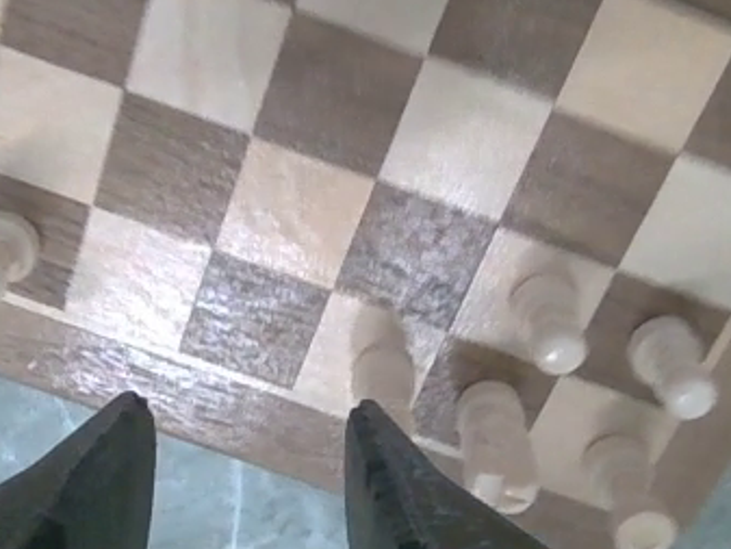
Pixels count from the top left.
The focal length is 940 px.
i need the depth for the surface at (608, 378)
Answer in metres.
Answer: 0.238 m.
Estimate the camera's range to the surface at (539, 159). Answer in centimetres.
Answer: 21.7 cm.
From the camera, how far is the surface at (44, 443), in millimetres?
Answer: 275 mm.
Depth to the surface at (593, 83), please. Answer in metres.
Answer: 0.211 m.
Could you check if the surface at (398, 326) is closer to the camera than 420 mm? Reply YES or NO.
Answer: YES.
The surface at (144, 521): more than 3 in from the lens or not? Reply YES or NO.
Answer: YES.
